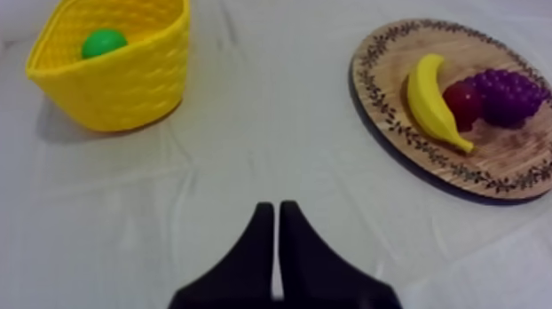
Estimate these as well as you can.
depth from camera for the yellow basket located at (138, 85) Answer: Somewhere near 0.320 meters.
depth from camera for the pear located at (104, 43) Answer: Somewhere near 0.383 meters.
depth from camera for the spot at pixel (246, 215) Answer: Somewhere near 0.311 meters.
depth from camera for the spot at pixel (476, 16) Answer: Somewhere near 0.532 meters.
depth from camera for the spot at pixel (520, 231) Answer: Somewhere near 0.276 meters.
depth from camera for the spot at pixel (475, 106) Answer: Somewhere near 0.335 meters.
